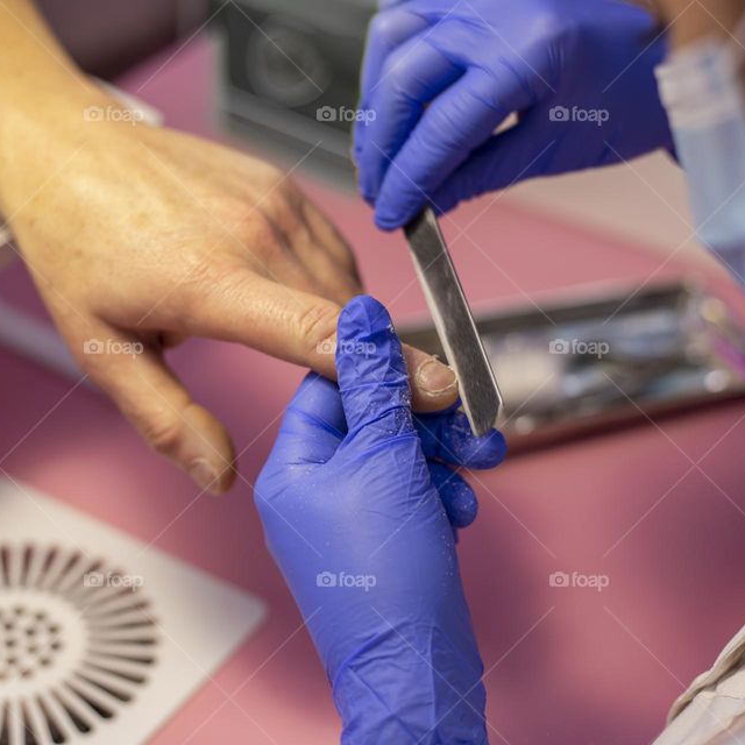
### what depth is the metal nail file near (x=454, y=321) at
23.3 inches

